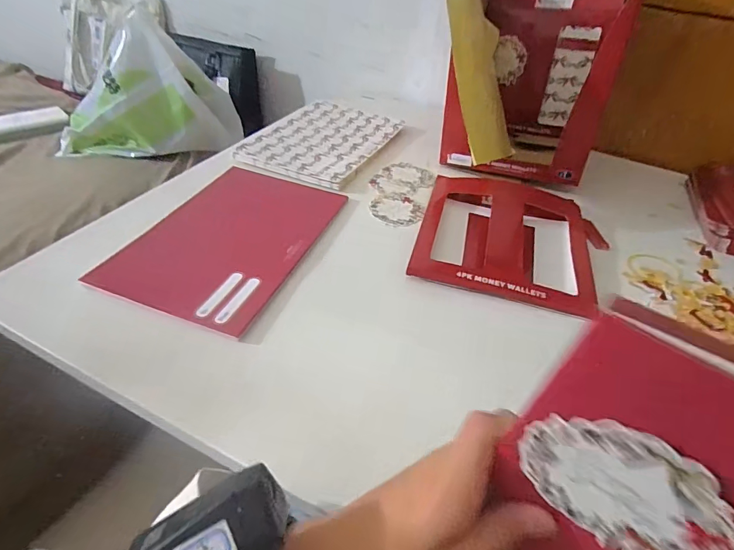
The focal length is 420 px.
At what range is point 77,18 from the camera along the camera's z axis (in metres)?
0.98

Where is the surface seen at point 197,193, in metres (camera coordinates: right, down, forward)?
(-0.215, -0.103, 0.528)

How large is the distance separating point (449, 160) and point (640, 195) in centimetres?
29.7

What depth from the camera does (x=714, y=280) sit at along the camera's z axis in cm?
48.4

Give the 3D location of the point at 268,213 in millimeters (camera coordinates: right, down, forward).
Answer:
(-123, -77, 516)

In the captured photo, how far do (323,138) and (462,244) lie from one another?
31.2 cm

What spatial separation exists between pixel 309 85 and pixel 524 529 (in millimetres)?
944

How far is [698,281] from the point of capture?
1.573 feet

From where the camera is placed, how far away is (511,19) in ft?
2.21

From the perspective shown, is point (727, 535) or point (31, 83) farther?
point (31, 83)

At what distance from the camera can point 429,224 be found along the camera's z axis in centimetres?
49.9

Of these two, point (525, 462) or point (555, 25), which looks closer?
point (525, 462)

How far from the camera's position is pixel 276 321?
39.0cm

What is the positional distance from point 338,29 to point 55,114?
63.6 centimetres

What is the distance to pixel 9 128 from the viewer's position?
84.0cm

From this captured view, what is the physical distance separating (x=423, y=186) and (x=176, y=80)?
19.45 inches

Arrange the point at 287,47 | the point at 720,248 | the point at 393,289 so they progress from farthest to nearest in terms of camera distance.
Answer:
the point at 287,47, the point at 720,248, the point at 393,289

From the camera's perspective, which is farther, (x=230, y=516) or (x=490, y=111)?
(x=490, y=111)

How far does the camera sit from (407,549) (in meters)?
0.18

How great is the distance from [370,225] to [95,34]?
974 mm

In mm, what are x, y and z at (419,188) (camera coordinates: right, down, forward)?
(75, -123, 587)

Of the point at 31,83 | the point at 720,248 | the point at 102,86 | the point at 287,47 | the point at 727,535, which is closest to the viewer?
the point at 727,535

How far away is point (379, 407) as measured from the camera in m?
0.37
